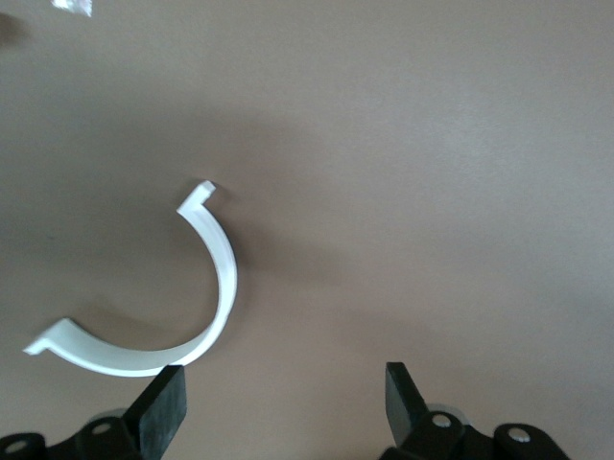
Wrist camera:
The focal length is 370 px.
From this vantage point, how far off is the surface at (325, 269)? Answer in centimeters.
29.5 cm
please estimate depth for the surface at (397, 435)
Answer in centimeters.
12.9 cm
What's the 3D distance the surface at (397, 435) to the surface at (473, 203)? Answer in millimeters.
203 mm
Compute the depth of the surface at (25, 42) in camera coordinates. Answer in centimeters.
24.4 cm
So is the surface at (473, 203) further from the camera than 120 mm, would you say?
yes
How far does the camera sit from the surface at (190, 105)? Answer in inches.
10.2 in
